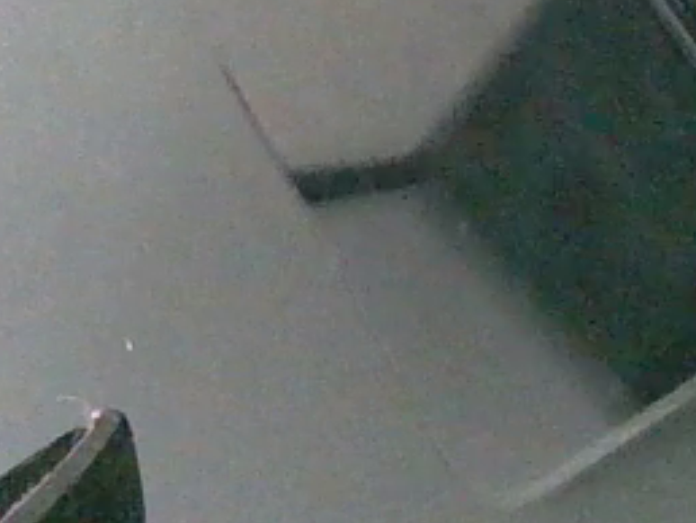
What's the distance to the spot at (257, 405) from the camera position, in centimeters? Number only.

20.3

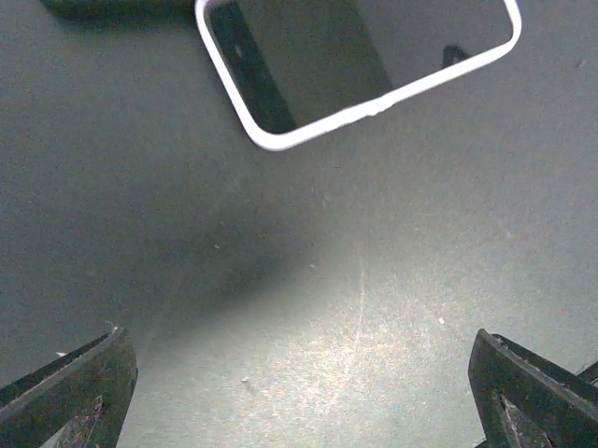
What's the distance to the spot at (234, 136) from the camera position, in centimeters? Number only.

17.1

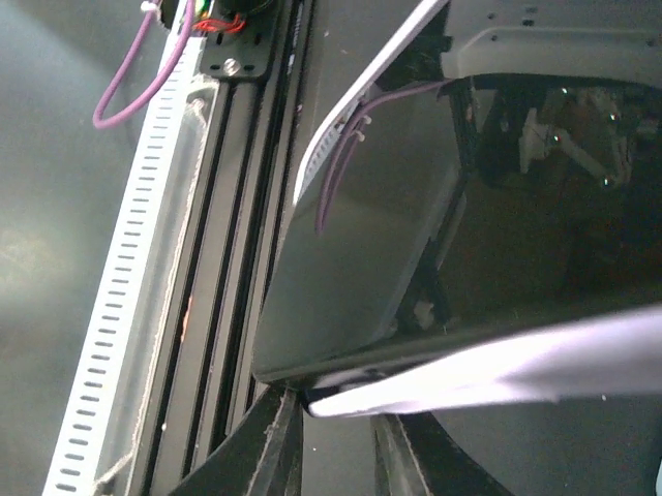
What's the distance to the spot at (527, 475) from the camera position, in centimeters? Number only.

27.9

